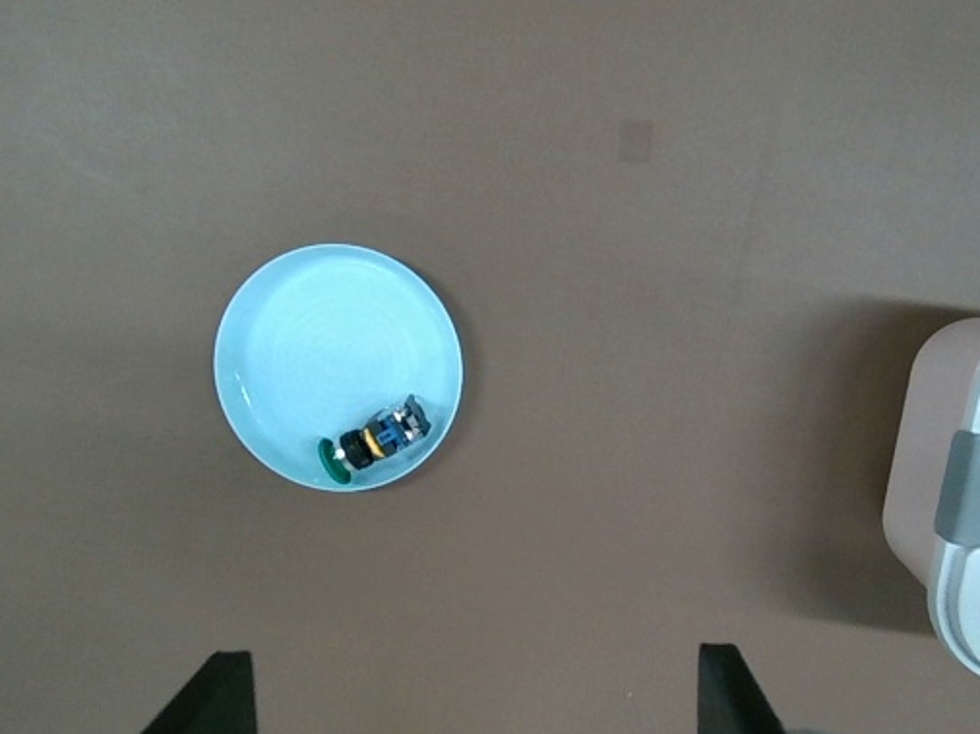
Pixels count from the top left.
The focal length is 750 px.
### What is the depth gap between the gripper fingertips and the light blue plate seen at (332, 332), along the approach direction only? In mm, please.
Roughly 410 millimetres ahead of the tips.

### Relative to my fingertips, how far to the side is the light blue plate? In mm, please.
Approximately 139 millimetres left.

